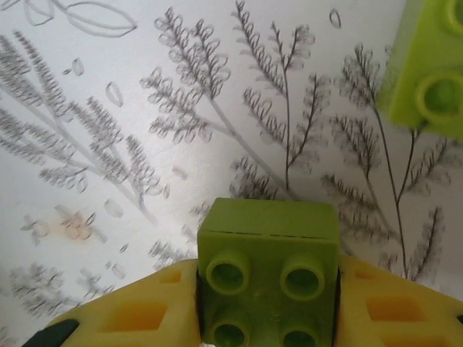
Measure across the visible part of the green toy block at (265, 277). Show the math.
True size ~ 3.2 cm
Endpoints: (199, 274), (336, 282)
Size in pixels = sqrt((336 - 199)**2 + (282 - 274)**2) = 137 px
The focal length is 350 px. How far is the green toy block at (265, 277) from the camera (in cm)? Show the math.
Depth = focal length * true size / size in pixels = 350 * 3.2 / 137 = 8.2 cm
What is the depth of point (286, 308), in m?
0.081
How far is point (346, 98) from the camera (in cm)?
9.0
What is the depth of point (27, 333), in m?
0.134
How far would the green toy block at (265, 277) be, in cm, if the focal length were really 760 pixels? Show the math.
Depth = focal length * true size / size in pixels = 760 * 3.2 / 137 = 17.8 cm
